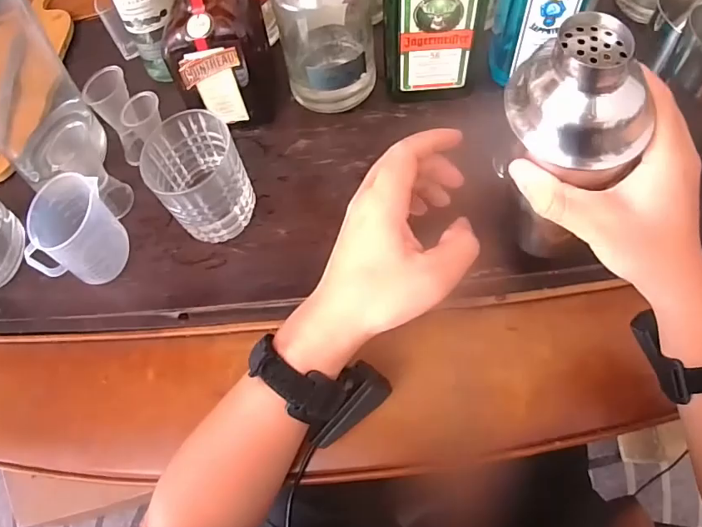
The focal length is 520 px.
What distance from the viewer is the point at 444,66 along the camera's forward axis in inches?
17.94

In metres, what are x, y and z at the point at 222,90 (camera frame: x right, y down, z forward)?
(-0.133, -0.166, 0.479)

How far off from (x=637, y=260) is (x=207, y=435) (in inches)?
11.26

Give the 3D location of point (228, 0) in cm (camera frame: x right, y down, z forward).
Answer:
(-11.8, -22.3, 40.0)

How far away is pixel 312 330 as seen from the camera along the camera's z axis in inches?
12.29

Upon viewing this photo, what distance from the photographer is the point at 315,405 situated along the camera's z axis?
321 millimetres

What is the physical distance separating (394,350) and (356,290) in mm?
129

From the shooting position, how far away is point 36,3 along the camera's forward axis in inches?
24.94

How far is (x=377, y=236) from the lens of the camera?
0.29m

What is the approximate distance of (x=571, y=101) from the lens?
0.23 metres

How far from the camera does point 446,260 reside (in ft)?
0.95

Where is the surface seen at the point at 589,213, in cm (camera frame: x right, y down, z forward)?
(12.6, -2.6, 25.1)

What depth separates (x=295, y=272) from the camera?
17.68 inches

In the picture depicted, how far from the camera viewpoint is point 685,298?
0.818 feet
